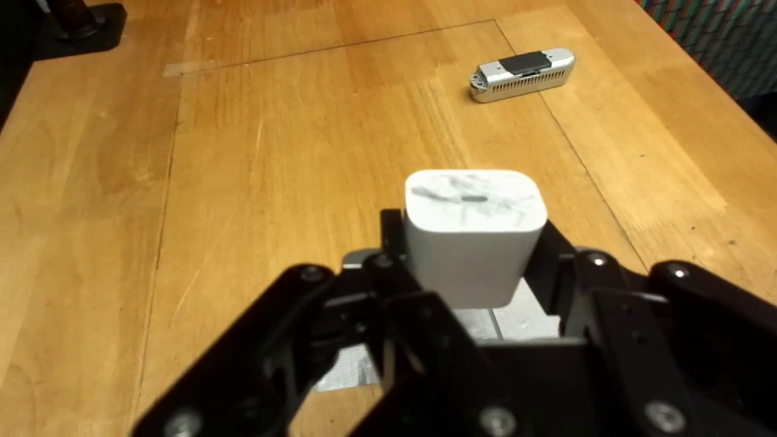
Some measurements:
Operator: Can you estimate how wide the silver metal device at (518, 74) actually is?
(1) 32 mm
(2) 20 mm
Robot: (1)
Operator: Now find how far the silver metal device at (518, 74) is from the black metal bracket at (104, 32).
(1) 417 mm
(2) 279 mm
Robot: (1)
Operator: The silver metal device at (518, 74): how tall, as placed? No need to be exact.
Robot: 26 mm
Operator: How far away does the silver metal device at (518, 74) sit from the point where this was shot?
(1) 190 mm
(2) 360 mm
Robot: (2)
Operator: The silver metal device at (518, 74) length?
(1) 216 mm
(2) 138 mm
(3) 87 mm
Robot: (3)
